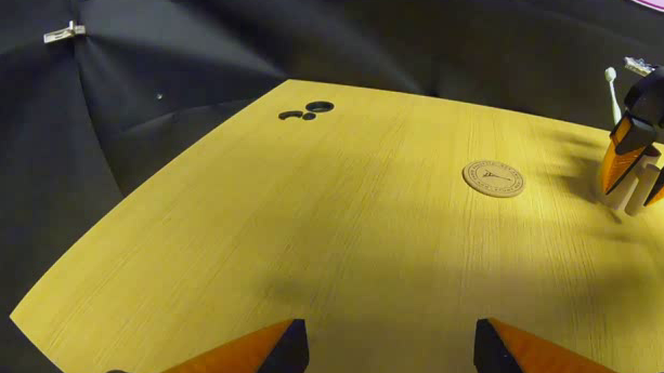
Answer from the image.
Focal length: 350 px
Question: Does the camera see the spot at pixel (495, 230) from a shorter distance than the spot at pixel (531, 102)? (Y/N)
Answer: Y

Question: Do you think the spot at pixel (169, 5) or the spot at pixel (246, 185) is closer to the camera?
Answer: The spot at pixel (246, 185)

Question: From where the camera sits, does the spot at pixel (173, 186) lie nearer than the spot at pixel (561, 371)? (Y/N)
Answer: N

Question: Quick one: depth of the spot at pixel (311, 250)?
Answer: Approx. 34.6 centimetres

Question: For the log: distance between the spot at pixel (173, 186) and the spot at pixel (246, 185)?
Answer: Approx. 10.6 centimetres

